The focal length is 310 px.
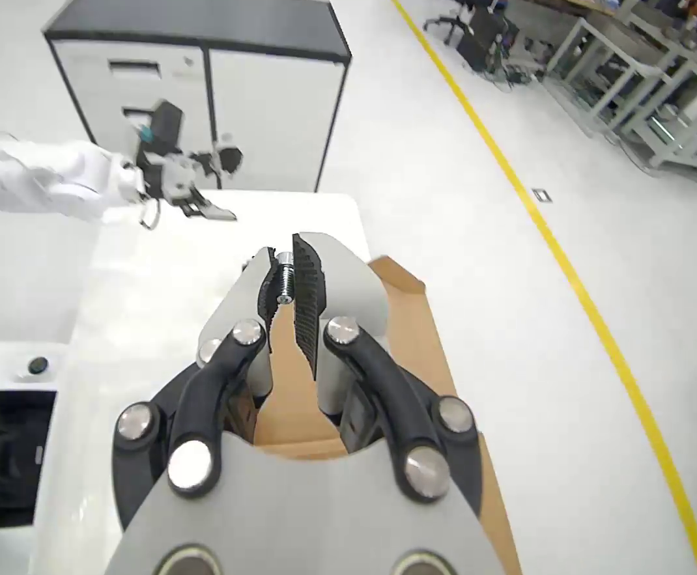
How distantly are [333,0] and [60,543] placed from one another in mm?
4239

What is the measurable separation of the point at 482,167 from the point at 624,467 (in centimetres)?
177.1

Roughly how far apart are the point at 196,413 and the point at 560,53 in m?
4.318

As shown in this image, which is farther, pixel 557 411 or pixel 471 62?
pixel 471 62

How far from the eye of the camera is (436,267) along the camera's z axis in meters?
1.671

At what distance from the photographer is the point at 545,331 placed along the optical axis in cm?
166.1

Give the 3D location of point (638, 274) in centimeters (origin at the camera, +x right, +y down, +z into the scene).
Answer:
(180.6, -7.9, 204.3)

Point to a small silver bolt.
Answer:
(284, 277)

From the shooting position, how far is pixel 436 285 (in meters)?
1.624

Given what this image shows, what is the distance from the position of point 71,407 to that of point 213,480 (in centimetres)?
59.0

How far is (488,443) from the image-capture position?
4.413 ft

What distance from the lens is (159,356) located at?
0.524 metres

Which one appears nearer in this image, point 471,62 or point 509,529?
point 509,529

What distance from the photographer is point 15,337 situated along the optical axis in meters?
1.016

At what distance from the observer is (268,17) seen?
756 millimetres

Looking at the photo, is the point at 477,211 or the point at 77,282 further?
the point at 477,211

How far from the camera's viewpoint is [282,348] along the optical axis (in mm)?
588

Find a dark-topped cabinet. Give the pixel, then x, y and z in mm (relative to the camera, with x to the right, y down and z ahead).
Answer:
(199,79), at (-391, -543, 723)

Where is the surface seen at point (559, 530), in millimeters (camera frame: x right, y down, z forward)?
(782, 903, 1258)
